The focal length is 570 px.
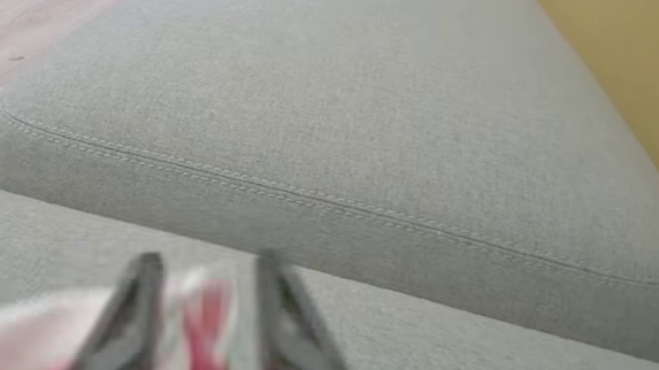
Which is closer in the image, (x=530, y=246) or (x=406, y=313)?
(x=406, y=313)

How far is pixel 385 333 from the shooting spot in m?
0.243

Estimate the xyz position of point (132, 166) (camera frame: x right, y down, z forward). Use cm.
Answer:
(-13.5, -1.4, 37.7)

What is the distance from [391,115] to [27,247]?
29.5 centimetres

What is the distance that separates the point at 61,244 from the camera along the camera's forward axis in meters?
0.232

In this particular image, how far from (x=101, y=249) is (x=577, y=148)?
1.281 feet

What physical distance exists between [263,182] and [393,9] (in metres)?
0.352

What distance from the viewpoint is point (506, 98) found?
0.531 metres

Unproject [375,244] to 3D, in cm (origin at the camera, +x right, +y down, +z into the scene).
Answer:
(2.9, 3.9, 38.3)

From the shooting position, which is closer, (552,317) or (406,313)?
(406,313)

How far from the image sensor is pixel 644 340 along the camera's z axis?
41.1cm

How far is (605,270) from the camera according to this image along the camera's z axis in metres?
0.400

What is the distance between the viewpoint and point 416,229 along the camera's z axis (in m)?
0.384

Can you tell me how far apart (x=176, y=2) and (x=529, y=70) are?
1.164ft

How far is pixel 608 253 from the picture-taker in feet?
1.330

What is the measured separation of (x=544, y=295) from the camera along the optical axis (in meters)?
0.392

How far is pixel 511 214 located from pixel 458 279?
0.056 metres

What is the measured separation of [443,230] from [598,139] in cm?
21.3

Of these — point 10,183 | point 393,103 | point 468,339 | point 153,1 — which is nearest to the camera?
point 468,339

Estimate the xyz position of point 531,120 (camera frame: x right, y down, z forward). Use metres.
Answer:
(0.160, -0.051, 0.510)

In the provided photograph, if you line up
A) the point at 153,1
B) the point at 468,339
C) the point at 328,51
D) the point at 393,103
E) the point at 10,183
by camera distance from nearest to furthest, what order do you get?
1. the point at 468,339
2. the point at 10,183
3. the point at 393,103
4. the point at 328,51
5. the point at 153,1

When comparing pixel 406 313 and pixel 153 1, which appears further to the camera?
pixel 153 1

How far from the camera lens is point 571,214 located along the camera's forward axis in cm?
41.7
